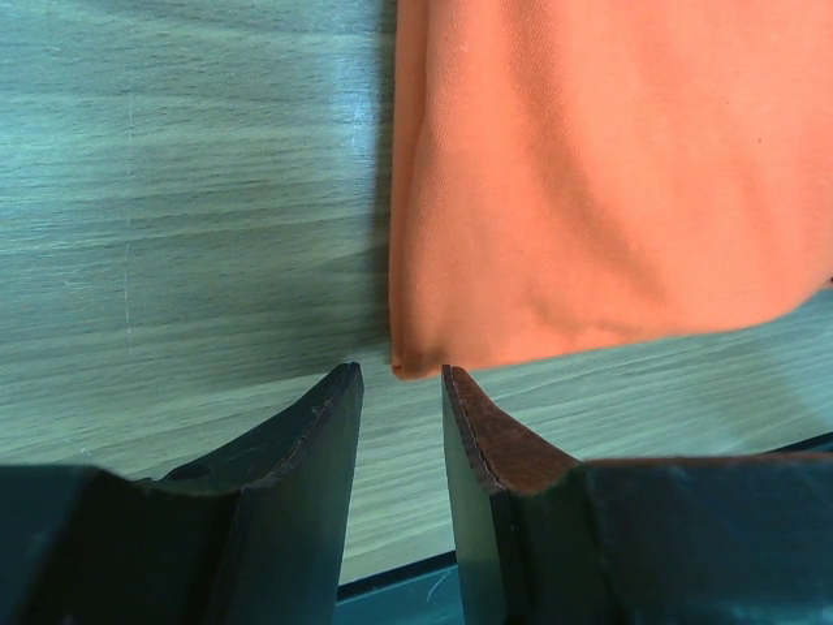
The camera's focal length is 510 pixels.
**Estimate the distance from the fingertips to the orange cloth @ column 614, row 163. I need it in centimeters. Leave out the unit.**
8.1

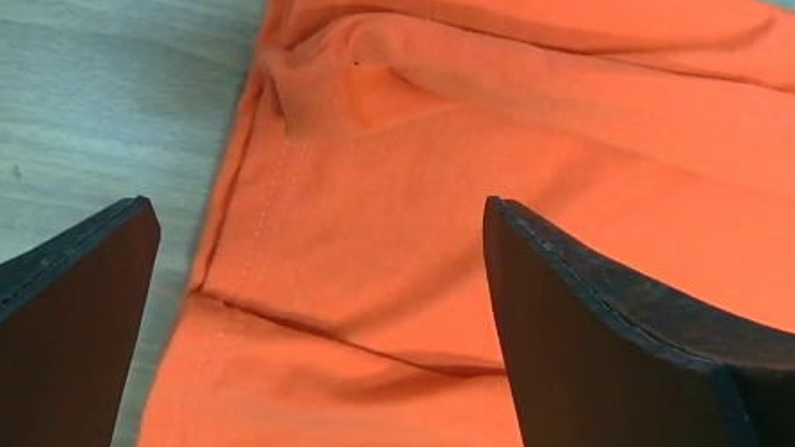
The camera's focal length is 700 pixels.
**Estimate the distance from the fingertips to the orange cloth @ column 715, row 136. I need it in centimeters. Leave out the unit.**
16.1

